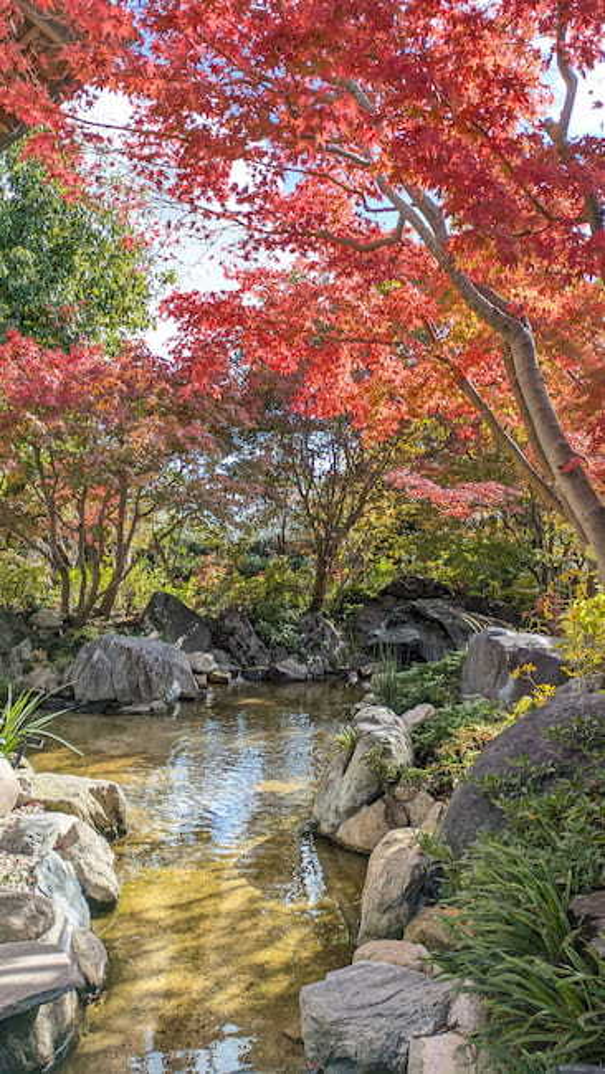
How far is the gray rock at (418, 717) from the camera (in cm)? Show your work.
Edges: (405, 725), (433, 706)
True size ~ 28.9 cm
Apparent size = sqrt((433 - 405)**2 + (725 - 706)**2) = 34 px
Focal length ~ 800 px
Depth = focal length * true size / apparent size = 800 * 28.9 / 34 = 680.0 cm
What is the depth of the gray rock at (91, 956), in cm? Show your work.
Edges: (76, 928), (102, 990)
True size ~ 31.2 cm
Apparent size = sqrt((102 - 76)**2 + (990 - 928)**2) = 67 px
Depth = focal length * true size / apparent size = 800 * 31.2 / 67 = 372.5 cm
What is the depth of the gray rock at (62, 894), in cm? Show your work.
Edges: (35, 862), (90, 920)
True size ~ 40.1 cm
Apparent size = sqrt((90 - 35)**2 + (920 - 862)**2) = 80 px
Depth = focal length * true size / apparent size = 800 * 40.1 / 80 = 401.0 cm
